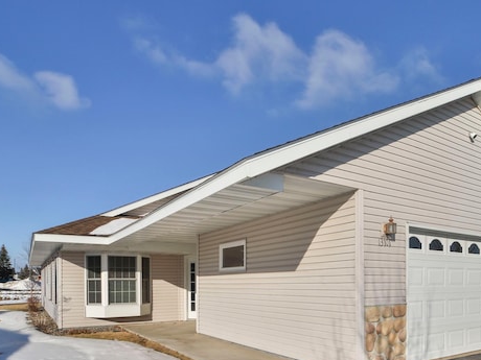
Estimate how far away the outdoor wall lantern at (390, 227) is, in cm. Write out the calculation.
Edges: (391, 217), (388, 240)
Physical span ≈ 37.1 cm
Apparent span = √((391 - 388)² + (240 - 217)²) = 23 px
Focal length ≈ 420 px
Distance from the camera = focal length · physical span / apparent span = 420 · 37.1 / 23 = 677.5 cm
